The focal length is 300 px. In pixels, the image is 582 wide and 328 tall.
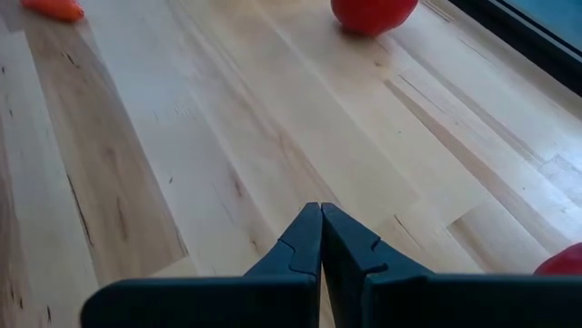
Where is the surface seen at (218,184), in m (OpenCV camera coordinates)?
(-0.047, 0.012, 0.178)

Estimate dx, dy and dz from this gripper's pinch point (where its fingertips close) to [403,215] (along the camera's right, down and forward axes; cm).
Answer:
(5.4, 1.2, 6.9)

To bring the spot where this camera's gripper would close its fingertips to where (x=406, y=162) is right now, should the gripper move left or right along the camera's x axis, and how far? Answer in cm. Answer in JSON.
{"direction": "right", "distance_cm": 6.2}

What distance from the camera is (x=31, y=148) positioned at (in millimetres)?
180

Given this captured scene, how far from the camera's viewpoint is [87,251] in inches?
6.03

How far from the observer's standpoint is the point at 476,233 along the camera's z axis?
175 mm

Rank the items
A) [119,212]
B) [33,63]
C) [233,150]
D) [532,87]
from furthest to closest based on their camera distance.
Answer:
[532,87], [33,63], [233,150], [119,212]

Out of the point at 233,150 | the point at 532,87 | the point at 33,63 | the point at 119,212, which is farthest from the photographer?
the point at 532,87

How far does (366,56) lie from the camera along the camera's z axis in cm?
24.7

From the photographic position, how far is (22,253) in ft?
0.49

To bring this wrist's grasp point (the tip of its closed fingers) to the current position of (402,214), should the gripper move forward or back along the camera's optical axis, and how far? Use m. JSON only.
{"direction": "forward", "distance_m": 0.069}

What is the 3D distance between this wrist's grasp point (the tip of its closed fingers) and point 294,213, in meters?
0.07

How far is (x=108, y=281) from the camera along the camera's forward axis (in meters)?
0.15

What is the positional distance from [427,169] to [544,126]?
11.0 centimetres

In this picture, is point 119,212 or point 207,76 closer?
point 119,212

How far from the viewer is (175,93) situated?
0.693 feet

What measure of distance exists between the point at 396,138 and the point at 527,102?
123 millimetres

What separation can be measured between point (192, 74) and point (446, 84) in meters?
0.20

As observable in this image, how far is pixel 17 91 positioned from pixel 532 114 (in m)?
0.38

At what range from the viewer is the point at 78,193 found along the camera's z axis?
0.17 metres

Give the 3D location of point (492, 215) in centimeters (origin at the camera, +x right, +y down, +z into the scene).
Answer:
(12.2, 3.1, 18.2)

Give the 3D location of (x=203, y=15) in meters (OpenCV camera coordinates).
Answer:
(-0.082, -0.132, 0.258)

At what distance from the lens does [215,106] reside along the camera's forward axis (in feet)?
0.68

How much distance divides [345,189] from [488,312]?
14.8 cm

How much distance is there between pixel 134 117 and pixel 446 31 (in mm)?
276

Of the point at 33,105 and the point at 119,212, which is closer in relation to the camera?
the point at 119,212
